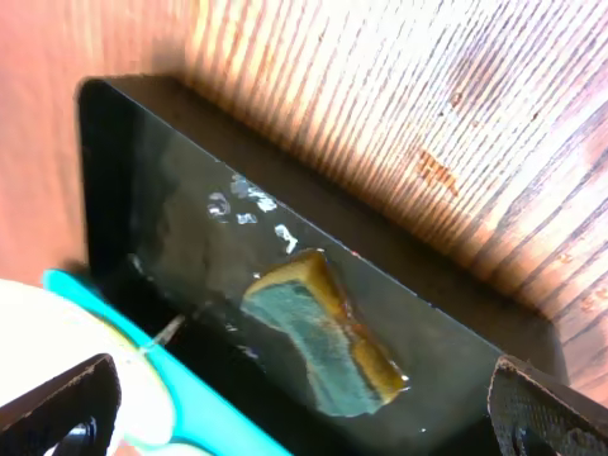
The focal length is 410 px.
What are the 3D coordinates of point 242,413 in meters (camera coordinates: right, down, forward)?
(-0.043, 0.131, 0.289)

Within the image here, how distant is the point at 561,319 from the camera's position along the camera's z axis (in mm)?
177

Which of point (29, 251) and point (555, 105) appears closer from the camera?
point (555, 105)

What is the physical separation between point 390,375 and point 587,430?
0.555 ft

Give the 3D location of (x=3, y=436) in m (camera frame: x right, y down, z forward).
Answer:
(-0.044, 0.031, 0.060)

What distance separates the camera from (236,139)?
0.641ft

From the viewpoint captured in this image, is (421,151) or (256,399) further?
(256,399)

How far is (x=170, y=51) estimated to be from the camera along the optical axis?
8.53 inches

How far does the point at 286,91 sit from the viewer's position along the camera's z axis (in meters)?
0.192

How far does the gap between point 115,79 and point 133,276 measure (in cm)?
18.0

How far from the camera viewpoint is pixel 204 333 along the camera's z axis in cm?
31.5

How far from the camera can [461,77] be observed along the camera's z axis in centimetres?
15.1

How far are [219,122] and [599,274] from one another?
0.584ft

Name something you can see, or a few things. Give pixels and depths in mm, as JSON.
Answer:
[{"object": "yellow-and-green sponge", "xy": [319, 336], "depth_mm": 224}]

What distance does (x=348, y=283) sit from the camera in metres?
0.224

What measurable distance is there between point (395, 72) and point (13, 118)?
12.97 inches

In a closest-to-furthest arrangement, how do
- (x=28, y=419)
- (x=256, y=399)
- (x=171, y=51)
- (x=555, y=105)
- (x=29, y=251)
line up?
1. (x=28, y=419)
2. (x=555, y=105)
3. (x=171, y=51)
4. (x=256, y=399)
5. (x=29, y=251)

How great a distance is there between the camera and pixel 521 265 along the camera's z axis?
6.85 inches
